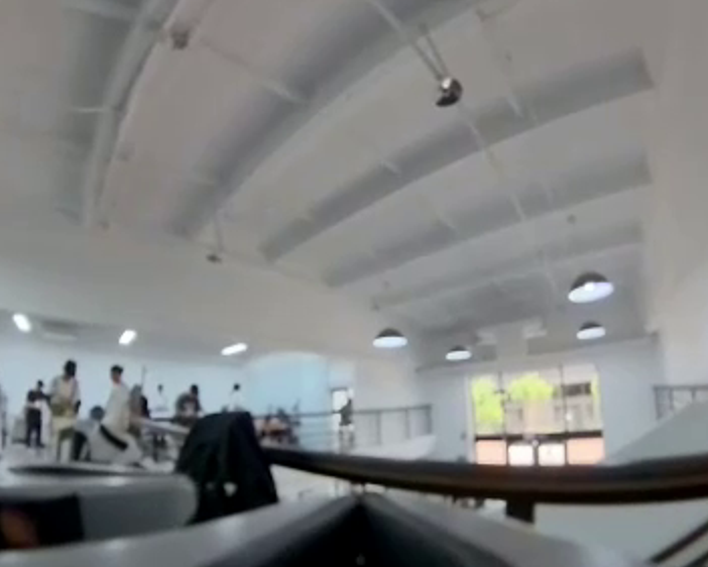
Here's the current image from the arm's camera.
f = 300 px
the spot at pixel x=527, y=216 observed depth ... 3917 millimeters
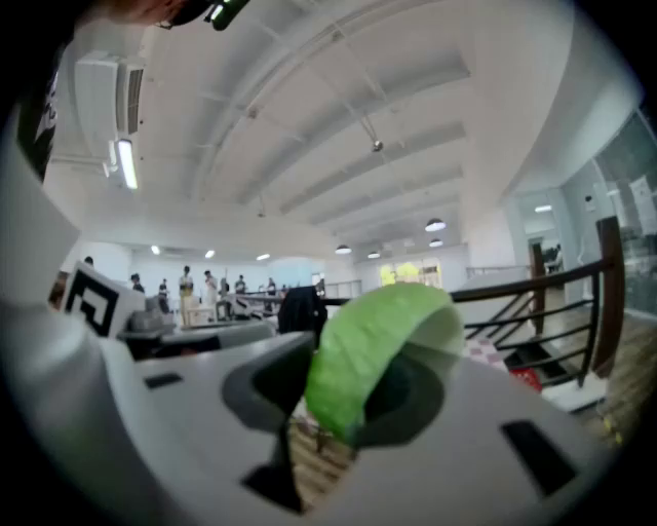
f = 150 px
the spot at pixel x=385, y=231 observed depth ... 6444 millimeters
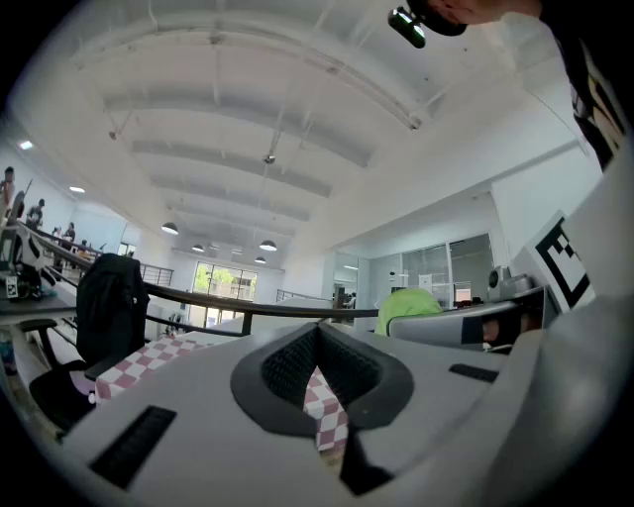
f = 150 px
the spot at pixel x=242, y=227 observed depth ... 5735 millimeters
